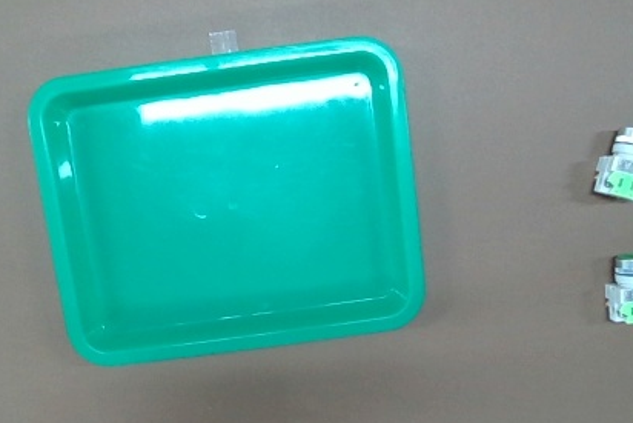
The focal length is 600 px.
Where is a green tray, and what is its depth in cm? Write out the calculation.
Position in the image: (229, 193)
Edge pixels: (49, 226), (413, 178)
Size in the image = √((413 − 49)² + (226 − 178)²) = 367 px
True size ≈ 33.0 cm
Depth = focal length × true size ÷ size in the image = 600 × 33.0 ÷ 367 = 54.0 cm
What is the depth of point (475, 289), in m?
0.577
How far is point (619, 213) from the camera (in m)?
0.570
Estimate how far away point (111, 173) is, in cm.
55.6
